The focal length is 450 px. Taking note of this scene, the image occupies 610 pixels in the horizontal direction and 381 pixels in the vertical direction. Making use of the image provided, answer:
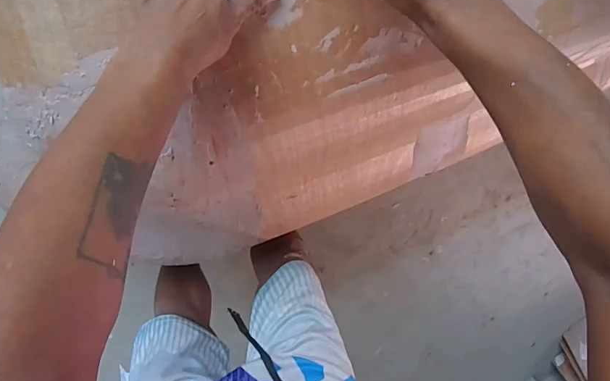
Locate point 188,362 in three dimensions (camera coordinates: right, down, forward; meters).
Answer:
(-0.162, 0.252, 0.595)

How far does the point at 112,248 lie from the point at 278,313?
45.0 centimetres

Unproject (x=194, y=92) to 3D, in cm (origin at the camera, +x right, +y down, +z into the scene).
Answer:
(-9.7, -8.6, 37.8)

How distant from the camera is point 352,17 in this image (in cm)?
40.0

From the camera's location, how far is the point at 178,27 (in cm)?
28.4

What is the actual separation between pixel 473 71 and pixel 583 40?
0.422m

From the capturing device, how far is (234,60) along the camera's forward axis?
38.0 cm

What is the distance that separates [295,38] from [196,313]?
0.551 meters

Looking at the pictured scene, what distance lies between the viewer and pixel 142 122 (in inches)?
9.87

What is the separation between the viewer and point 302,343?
593 mm

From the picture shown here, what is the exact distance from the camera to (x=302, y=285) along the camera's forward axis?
0.674m

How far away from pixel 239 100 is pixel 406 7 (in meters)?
0.176

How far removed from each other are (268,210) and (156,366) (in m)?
0.290

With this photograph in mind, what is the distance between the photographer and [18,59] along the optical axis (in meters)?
0.325

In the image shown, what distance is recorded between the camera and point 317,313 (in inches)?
25.29

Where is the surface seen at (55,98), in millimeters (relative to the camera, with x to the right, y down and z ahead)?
(-219, -78, 342)

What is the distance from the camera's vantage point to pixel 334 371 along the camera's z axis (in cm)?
57.1
